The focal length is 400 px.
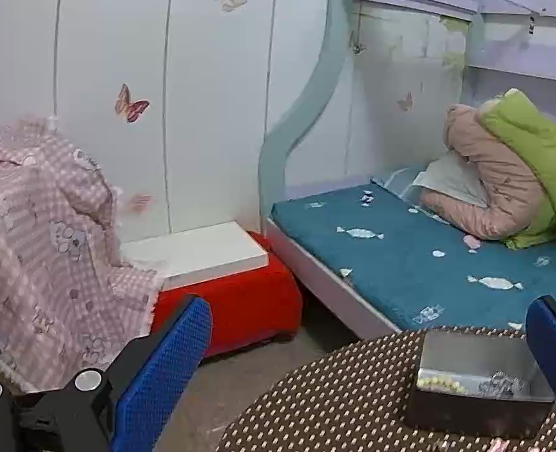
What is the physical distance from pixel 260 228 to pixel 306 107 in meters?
0.531

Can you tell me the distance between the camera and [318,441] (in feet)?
1.163

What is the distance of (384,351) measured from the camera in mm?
471

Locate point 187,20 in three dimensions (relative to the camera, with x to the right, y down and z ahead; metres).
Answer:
(-0.345, -0.687, 1.217)

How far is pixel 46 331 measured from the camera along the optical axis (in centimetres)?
60.2

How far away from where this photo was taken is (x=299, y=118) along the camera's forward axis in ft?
5.030

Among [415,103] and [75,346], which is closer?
[75,346]

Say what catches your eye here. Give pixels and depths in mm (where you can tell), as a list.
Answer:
- metal tin [475, 407]: 313 mm
- white lid [202, 252]: 1361 mm
- silver chain [501, 384]

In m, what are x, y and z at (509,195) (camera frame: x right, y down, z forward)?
(0.789, -0.096, 1.190)

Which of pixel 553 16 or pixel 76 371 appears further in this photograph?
pixel 553 16

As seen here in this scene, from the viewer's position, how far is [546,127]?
3.917ft

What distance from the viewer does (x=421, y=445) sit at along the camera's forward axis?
33.4 centimetres

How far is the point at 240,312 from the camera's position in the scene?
52.35 inches

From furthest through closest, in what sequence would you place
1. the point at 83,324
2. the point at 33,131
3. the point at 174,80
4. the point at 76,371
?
the point at 174,80
the point at 33,131
the point at 83,324
the point at 76,371

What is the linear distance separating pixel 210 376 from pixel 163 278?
39.6 cm

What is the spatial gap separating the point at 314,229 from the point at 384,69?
0.806 m

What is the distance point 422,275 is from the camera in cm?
112.7

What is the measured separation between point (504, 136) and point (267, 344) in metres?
1.182
